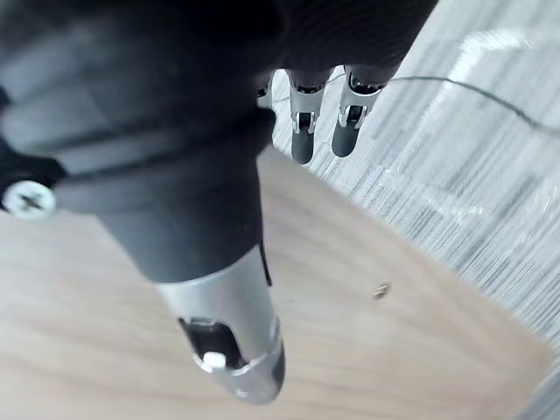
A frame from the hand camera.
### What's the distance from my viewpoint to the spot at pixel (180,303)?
About 5.9 cm.

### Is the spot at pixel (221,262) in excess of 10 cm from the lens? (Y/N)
N.

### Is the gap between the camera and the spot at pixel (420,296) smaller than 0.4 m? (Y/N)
Y.

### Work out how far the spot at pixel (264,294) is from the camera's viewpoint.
About 7.0 cm.

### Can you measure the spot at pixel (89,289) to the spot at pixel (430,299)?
About 21.6 cm.

